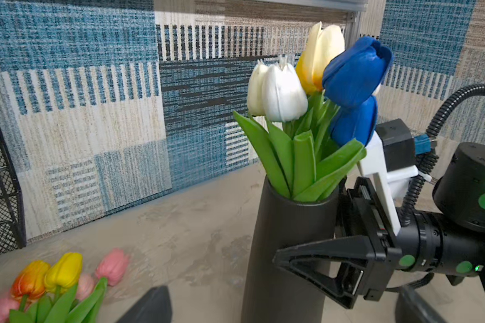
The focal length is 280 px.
Does a tool sliding straight from the tall black vase to the pink tulip at (111, 269) move toward the image's left edge?
a) no b) yes
b
If sunlight bounced off a mirror at the tall black vase and landed on the pink tulip at (111, 269), which way in the frame would the reflected light travel, right or left?
a) right b) left
b
